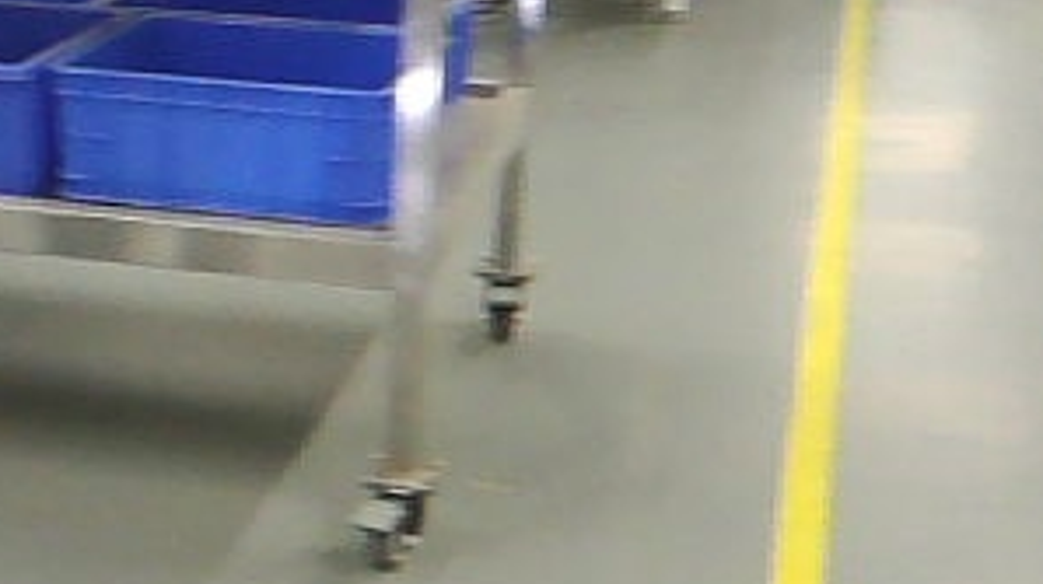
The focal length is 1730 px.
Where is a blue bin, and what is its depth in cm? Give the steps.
Location: (208, 117)
Edges: (62, 108), (394, 129)
Size in the image = sqrt((394 - 62)^2 + (129 - 108)^2) = 333 px
True size ≈ 40.1 cm
Depth = focal length * true size / size in the image = 1730 * 40.1 / 333 = 208.3 cm
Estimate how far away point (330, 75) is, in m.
2.252
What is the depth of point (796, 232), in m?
3.156
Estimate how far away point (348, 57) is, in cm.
223.7
